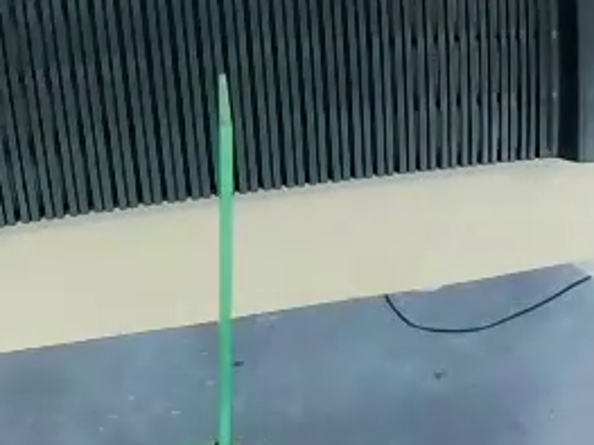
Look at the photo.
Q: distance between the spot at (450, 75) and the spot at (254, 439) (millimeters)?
Roughly 1215 mm in a straight line.
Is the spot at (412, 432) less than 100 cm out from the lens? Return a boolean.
false
